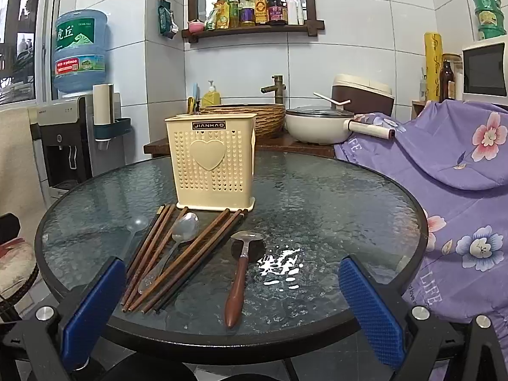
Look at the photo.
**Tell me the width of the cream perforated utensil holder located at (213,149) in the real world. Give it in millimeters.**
135 millimetres

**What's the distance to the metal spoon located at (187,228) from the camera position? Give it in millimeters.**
356 millimetres

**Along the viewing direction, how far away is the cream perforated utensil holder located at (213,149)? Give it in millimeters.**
409 millimetres

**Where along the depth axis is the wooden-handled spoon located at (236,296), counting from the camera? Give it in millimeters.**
227 millimetres

